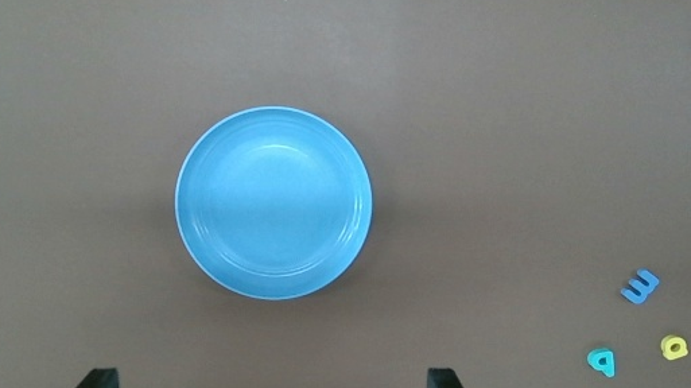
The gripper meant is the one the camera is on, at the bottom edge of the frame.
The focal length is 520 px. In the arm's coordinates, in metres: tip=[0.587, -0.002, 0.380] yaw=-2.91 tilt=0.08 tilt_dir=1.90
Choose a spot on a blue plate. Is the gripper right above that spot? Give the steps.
Blue plate: at (271, 200)
Where the gripper would land: (294, 182)
Error right in the image ~ -0.024 m
Error up in the image ~ -0.018 m
Image right, in the arm's axes = (cos(yaw), sin(yaw)) = (cos(-2.91), sin(-2.91)) = (-0.973, -0.230)
Image up, in the arm's axes = (-sin(yaw), cos(yaw)) = (0.230, -0.973)
Move = error right * image right + error up * image up = -0.024 * (-0.973, -0.230) + (-0.018) * (0.230, -0.973) = (0.019, 0.023) m
New position = tip + move = (0.587, -0.002) + (0.019, 0.023) = (0.606, 0.021) m
Length of the move = sqrt(0.019**2 + 0.023**2) = 0.030 m
Lined up (within 0.02 m)? 0.030 >= 0.02, so no
